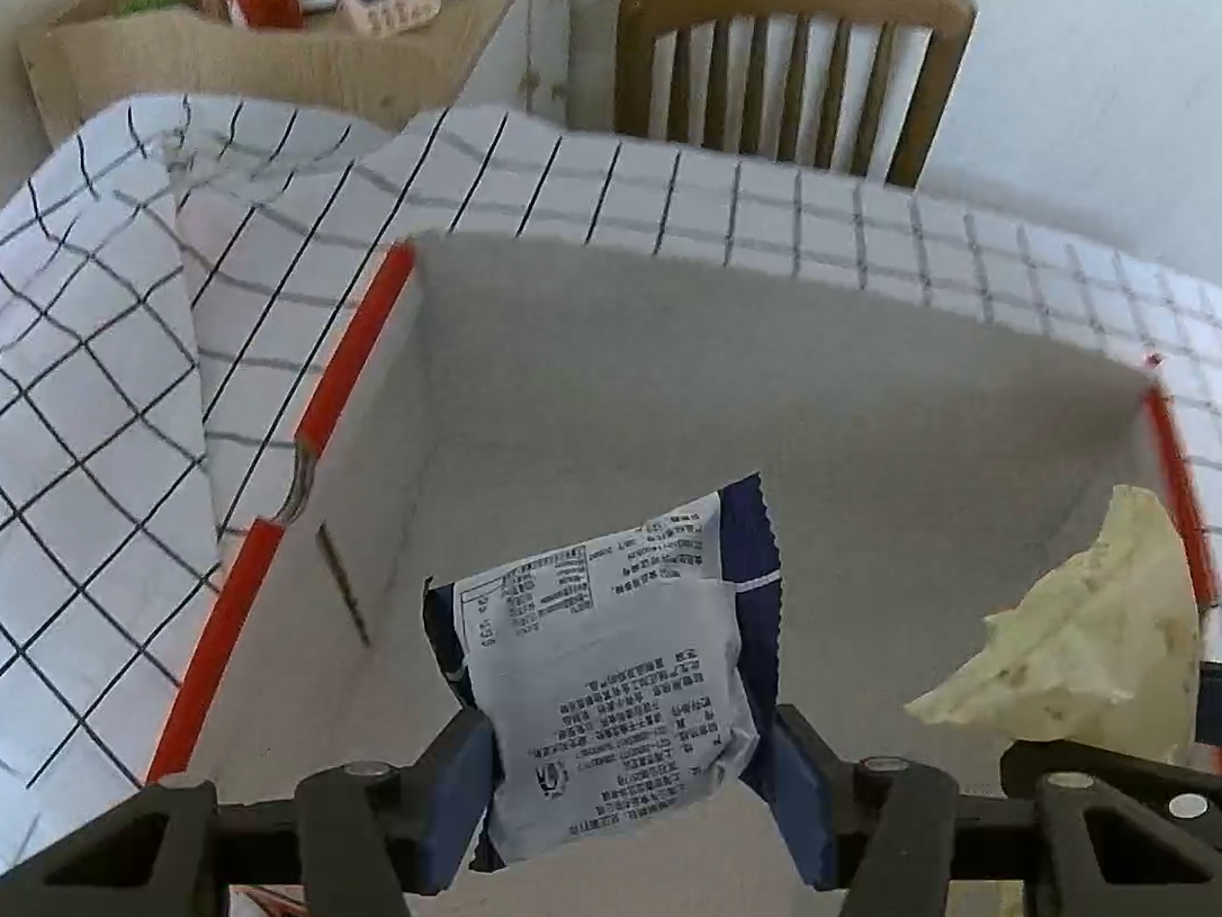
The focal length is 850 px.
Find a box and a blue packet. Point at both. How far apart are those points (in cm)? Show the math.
Box: pixel (512, 397), depth ≈ 32.1 cm
Blue packet: pixel (619, 662), depth ≈ 12.4 cm
Gap across the image ≈ 8.2 cm
Depth gap = 32.1 - 12.4 = 19.7 cm
Distance = sqrt(gap across the image^2 + depth gap^2) = sqrt(8.2^2 + 19.7^2) = 21.3 cm
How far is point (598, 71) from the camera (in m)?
1.04
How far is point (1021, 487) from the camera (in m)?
0.31
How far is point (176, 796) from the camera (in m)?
0.08
